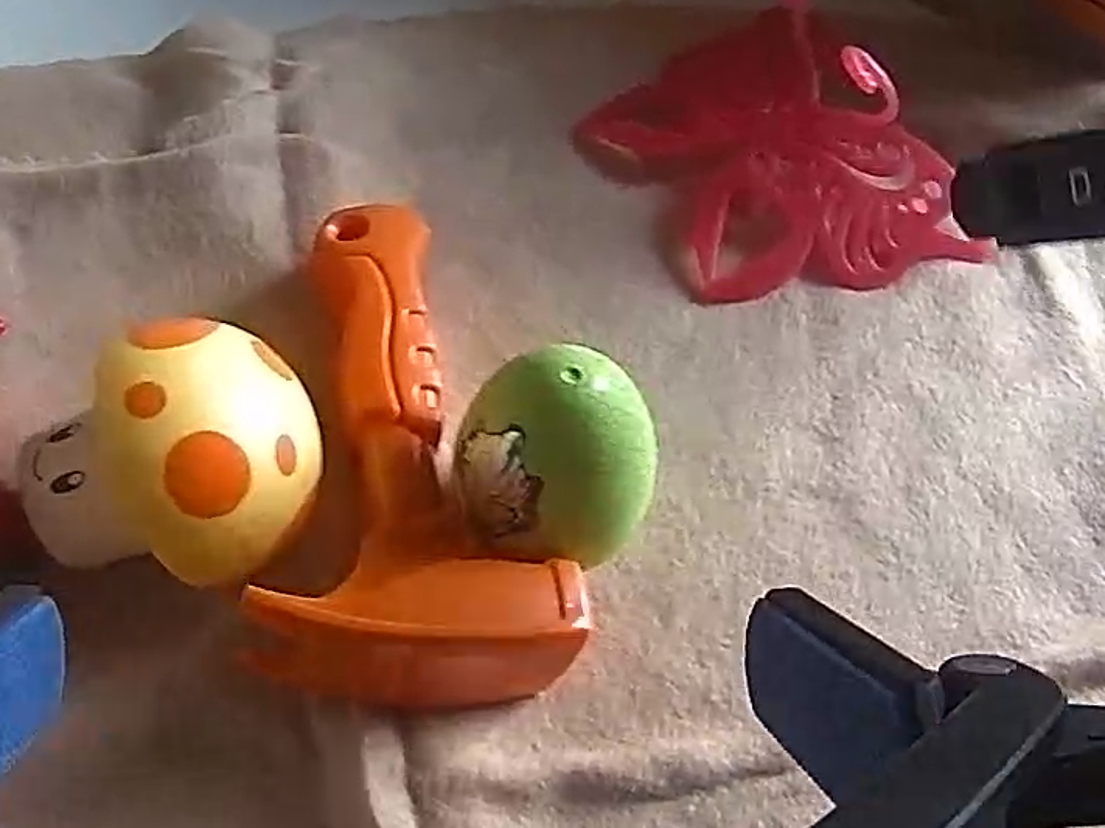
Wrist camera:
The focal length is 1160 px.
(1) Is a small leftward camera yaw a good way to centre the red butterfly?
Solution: no
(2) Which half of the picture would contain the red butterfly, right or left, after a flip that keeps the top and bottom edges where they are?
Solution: left
